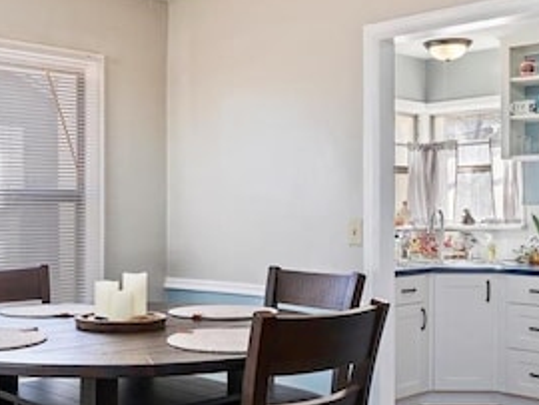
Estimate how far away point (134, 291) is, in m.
2.299
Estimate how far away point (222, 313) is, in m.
2.514
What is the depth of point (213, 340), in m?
1.993
